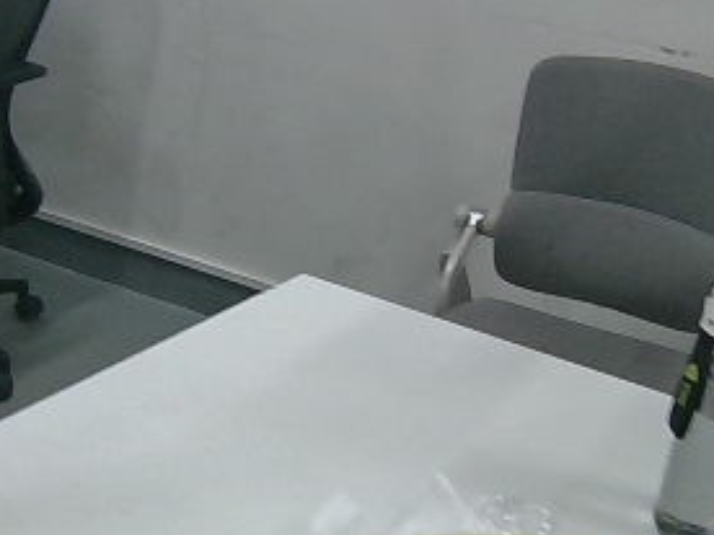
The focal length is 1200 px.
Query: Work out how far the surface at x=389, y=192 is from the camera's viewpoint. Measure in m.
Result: Roughly 2.68 m.
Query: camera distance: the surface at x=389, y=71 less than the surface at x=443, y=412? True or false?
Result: False.
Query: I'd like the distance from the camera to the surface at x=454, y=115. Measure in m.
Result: Roughly 2.54 m.
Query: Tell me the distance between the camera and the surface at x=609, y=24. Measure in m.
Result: Roughly 2.33 m.
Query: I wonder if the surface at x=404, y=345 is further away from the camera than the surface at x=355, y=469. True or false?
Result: True.
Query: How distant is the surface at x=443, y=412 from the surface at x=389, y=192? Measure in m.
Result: Roughly 1.62 m.
